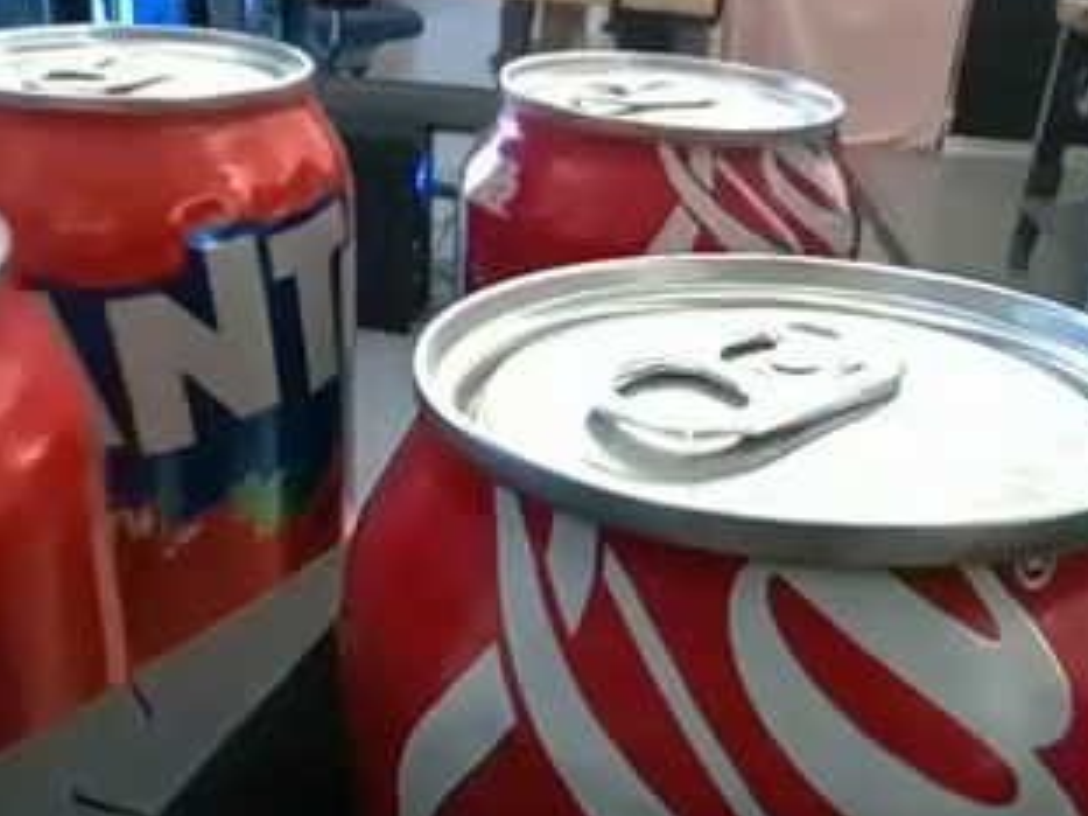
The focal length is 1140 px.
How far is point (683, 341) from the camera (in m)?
0.085
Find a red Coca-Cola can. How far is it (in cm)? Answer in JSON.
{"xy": [659, 155], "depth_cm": 15.9}
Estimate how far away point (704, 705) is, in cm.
6.1
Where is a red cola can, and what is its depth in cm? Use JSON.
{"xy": [799, 653], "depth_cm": 6.1}
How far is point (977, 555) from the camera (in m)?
0.062
